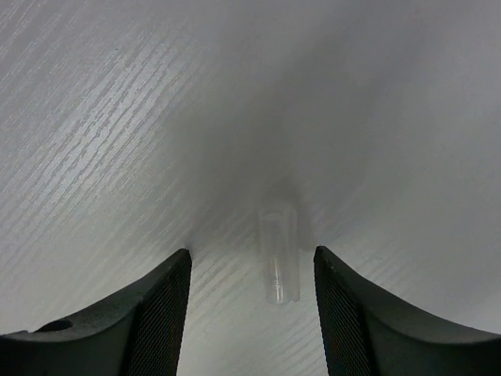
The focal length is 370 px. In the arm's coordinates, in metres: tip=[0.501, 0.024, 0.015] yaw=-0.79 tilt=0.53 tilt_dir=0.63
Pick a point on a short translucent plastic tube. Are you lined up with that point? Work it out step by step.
Short translucent plastic tube: pixel (279, 243)
Where the gripper would land: (249, 250)
Error right in the picture ~ 0.013 m
Error up in the picture ~ 0.003 m
Picture right, in the arm's axes = (cos(yaw), sin(yaw)) = (cos(-0.79), sin(-0.79)) = (0.704, -0.710)
Picture up, in the arm's axes = (-sin(yaw), cos(yaw)) = (0.710, 0.704)
Move = error right * picture right + error up * picture up = 0.013 * (0.704, -0.710) + 0.003 * (0.710, 0.704) = (0.011, -0.007) m
Target = tip + move = (0.501, 0.024) + (0.011, -0.007) = (0.512, 0.017) m
Distance to move = sqrt(0.011**2 + (-0.007)**2) = 0.013 m
Lined up (within 0.02 m)? 0.013 < 0.02, so yes
